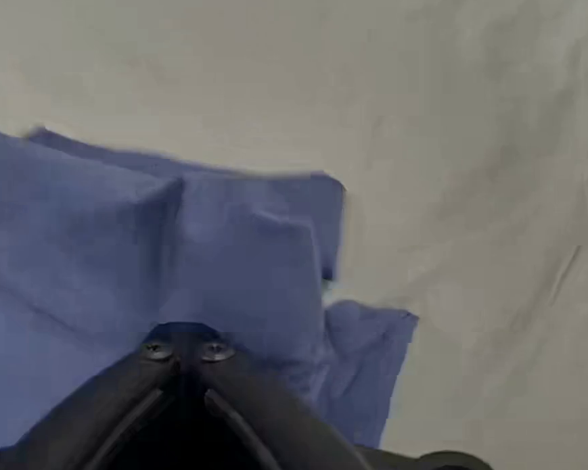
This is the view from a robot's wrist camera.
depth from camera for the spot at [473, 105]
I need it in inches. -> I'd say 7.6 inches.
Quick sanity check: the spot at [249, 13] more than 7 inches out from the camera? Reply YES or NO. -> YES
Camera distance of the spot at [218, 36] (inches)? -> It's about 8.9 inches away.
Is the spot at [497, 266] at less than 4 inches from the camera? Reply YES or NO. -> NO
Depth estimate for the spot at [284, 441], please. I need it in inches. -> It's roughly 2.8 inches from the lens.
